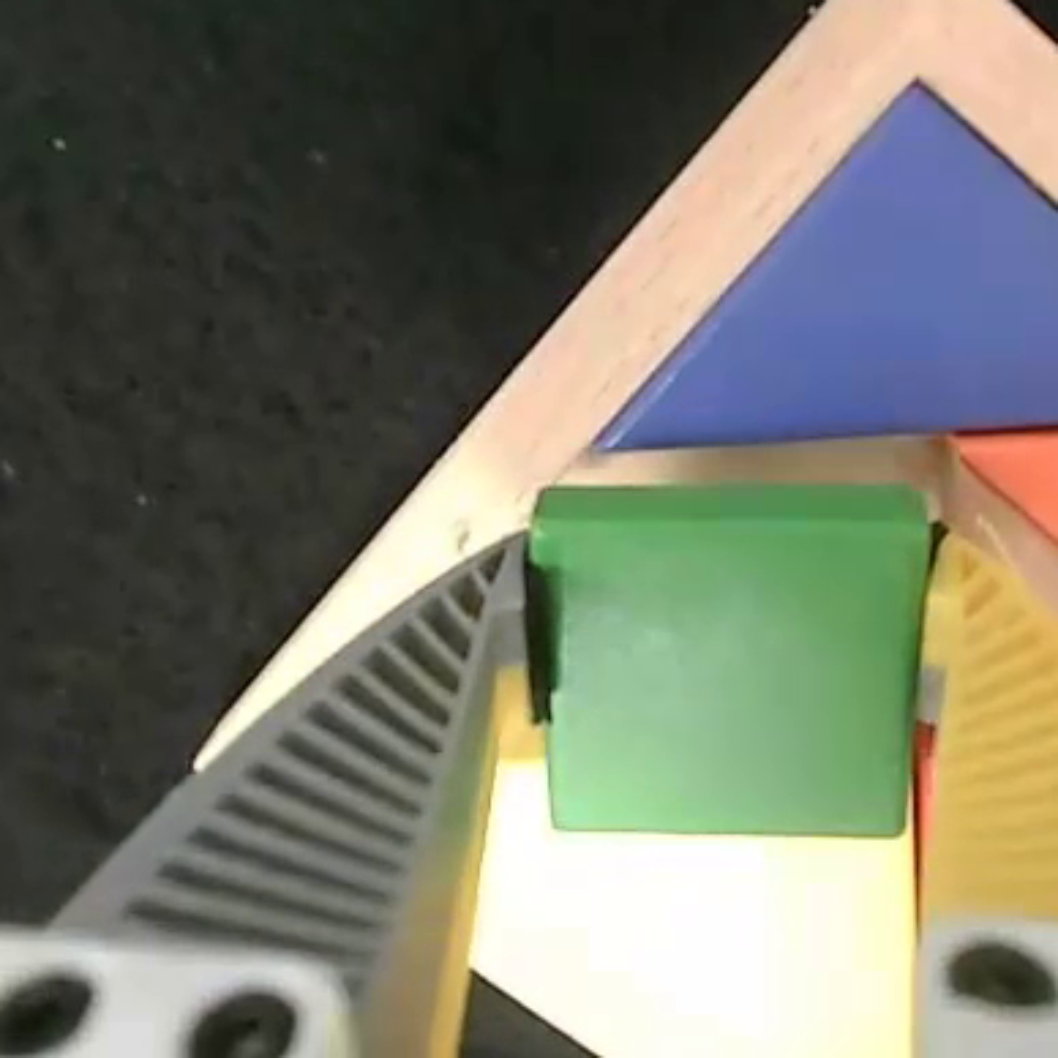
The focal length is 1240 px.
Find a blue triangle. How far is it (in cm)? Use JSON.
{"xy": [928, 295], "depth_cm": 12.5}
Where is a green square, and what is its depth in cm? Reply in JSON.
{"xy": [734, 623], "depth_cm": 11.9}
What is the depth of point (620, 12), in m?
0.118
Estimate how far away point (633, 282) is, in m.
0.128
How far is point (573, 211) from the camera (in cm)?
12.5
